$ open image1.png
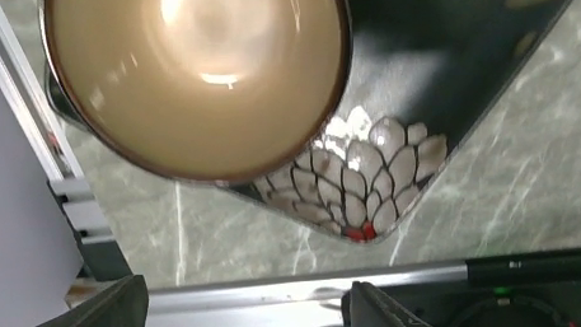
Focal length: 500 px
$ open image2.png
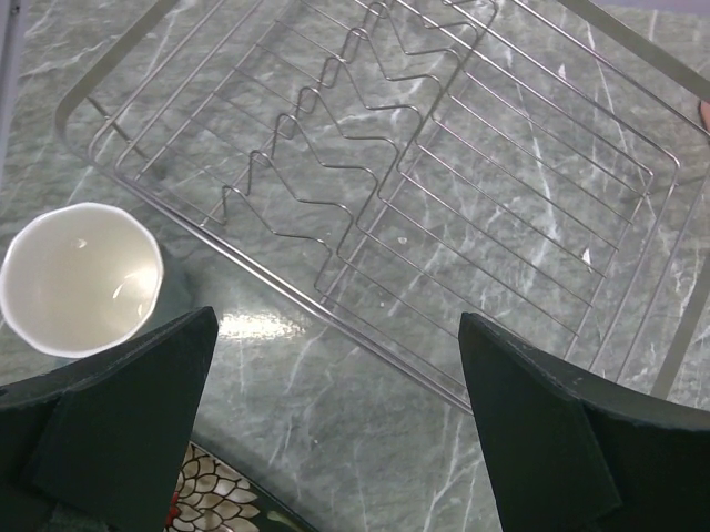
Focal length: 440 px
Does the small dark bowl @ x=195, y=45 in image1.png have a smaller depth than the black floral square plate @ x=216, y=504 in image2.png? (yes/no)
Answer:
yes
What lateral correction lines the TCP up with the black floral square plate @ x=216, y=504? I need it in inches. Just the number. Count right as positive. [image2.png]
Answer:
-3.6
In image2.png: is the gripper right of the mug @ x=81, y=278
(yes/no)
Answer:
yes
